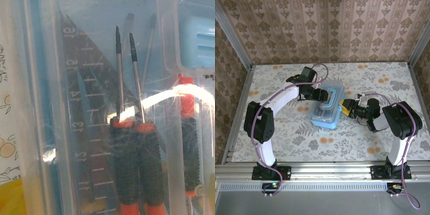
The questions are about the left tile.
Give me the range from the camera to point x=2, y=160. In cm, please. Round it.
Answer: Point x=2, y=160 sits 18 cm from the camera.
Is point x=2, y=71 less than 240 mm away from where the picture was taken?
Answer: yes
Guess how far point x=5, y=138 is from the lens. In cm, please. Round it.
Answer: The camera sees point x=5, y=138 at a depth of 18 cm.
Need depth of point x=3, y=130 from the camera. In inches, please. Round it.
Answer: From the lens, point x=3, y=130 is about 7 in away.
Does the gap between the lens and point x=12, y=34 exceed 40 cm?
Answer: no
